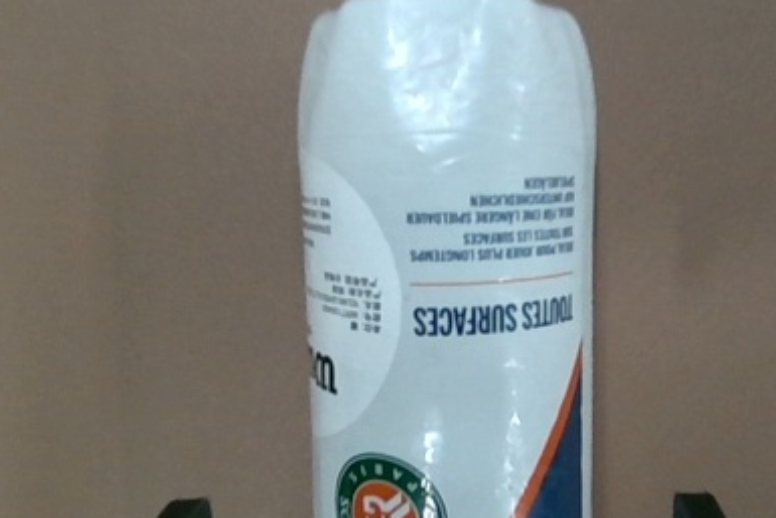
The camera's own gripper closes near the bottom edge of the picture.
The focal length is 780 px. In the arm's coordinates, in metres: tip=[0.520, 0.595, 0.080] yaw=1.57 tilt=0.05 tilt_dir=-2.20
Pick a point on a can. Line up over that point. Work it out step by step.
Can: at (450, 404)
Where the gripper would land: (444, 500)
Offset right in the picture ≈ 0.001 m
Offset up in the picture ≈ 0.021 m
Picture right, in the arm's axes = (cos(yaw), sin(yaw)) = (cos(1.57), sin(1.57)) = (0.001, 1.000)
Picture up, in the arm's axes = (-sin(yaw), cos(yaw)) = (-1.000, 0.001)
Move = offset right * picture right + offset up * picture up = 0.001 * (0.001, 1.000) + 0.021 * (-1.000, 0.001) = (-0.021, 0.001) m
Goal = tip + move = (0.520, 0.595) + (-0.021, 0.001) = (0.499, 0.596) m
Distance to move = sqrt((-0.021)^2 + 0.001^2) = 0.021 m
Lined up before moving (within 0.02 m)? 0.021 >= 0.02, so no
